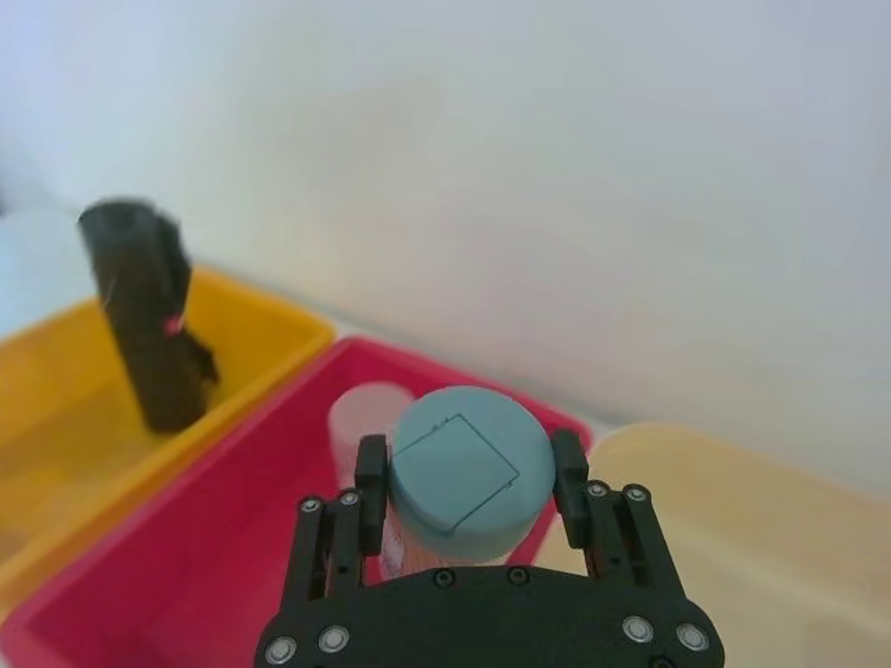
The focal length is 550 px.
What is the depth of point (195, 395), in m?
0.388
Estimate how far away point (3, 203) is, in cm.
74.5
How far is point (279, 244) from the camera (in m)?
0.517
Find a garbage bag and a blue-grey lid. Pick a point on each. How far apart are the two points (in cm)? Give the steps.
Garbage bag: at (146, 327), depth: about 33.5 cm
Blue-grey lid: at (458, 475), depth: about 15.7 cm
Difference in the image plane: about 19.4 cm
Depth difference = 33.5 - 15.7 = 17.8 cm
Distance = sqrt(difference in the image plane^2 + depth difference^2) = sqrt(19.4^2 + 17.8^2) = 26.3 cm
